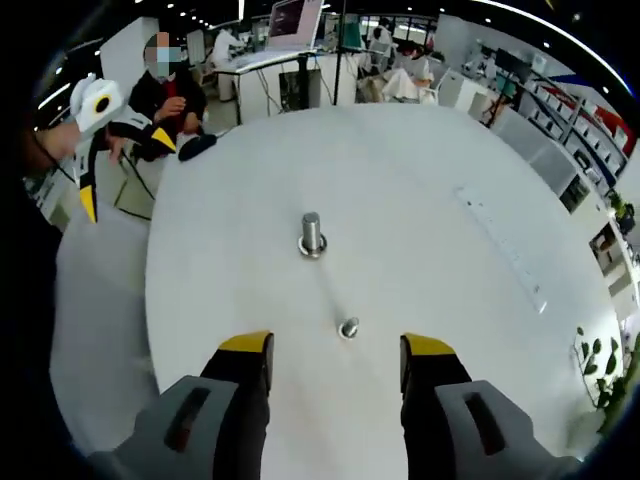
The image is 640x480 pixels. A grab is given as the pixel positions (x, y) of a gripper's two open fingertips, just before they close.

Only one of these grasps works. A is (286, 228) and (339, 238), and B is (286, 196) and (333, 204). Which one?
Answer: A

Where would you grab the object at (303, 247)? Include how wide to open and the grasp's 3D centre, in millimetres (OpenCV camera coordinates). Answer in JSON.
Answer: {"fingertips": [[291, 238], [331, 230]], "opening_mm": 47, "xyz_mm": [-17, -12, 244]}

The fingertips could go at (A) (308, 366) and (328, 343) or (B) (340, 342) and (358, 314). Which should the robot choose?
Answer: B

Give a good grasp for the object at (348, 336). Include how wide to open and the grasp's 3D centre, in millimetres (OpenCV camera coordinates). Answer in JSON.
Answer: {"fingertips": [[340, 339], [357, 316]], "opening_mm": 30, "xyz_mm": [23, 83, 200]}

